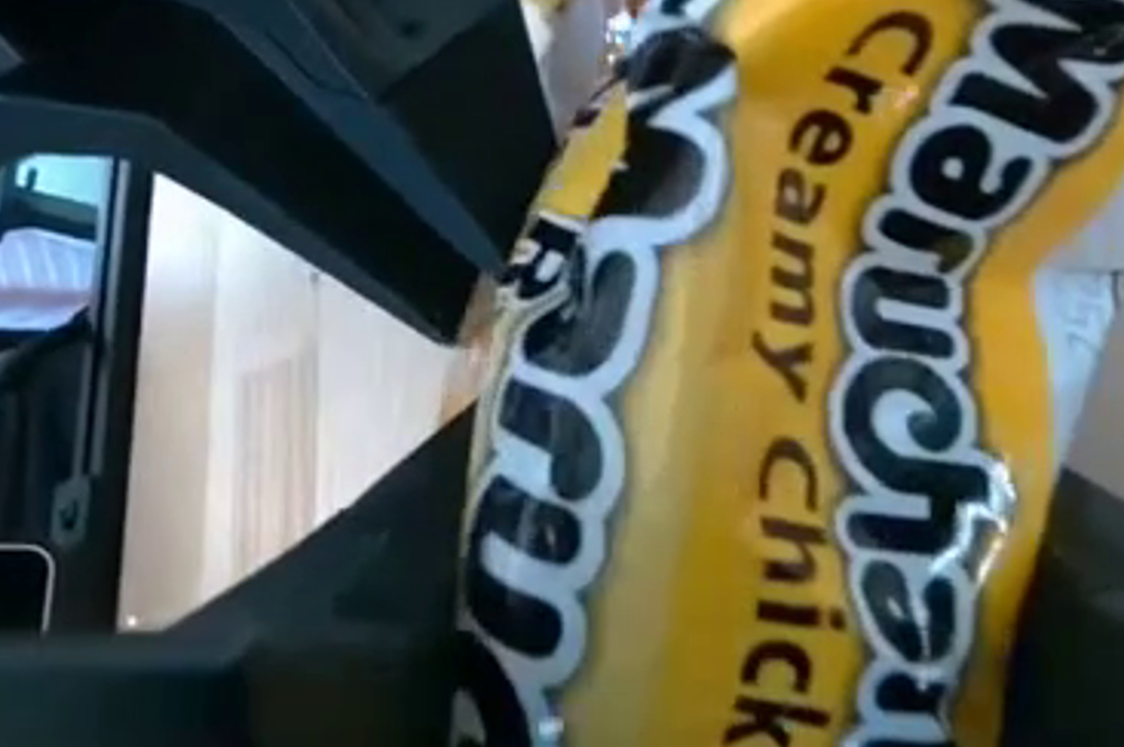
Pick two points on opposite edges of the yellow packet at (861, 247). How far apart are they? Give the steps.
Real span ~ 3.7 cm
Edge pixels: (558, 159), (1040, 300)
Span in the image = sqrt((1040 - 558)**2 + (300 - 159)**2) = 502 px
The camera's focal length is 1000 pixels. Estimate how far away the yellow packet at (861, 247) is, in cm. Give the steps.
Distance = focal length * real span / span in the image = 1000 * 3.7 / 502 = 7.4 cm
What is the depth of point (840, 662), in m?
0.067
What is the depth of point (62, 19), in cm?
13.6
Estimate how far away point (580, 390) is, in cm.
6.7
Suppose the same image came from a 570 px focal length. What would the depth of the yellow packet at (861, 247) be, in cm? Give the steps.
Distance = focal length * real span / span in the image = 570 * 3.7 / 502 = 4.2 cm
